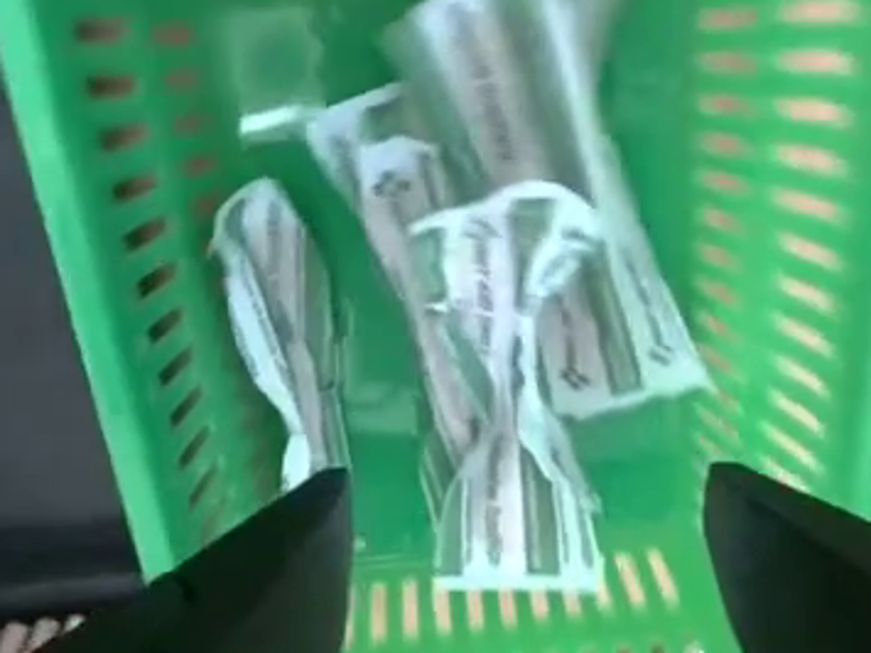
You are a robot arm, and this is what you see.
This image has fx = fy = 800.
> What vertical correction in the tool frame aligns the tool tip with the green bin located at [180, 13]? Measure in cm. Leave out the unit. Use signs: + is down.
-6.3
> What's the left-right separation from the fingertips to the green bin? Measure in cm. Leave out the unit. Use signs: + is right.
-5.4
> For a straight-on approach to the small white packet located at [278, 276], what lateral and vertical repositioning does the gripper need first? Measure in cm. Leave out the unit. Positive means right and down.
-4.1, -2.0
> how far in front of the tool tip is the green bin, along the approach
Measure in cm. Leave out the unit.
4.1
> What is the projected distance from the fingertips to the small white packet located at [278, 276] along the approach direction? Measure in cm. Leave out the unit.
4.0
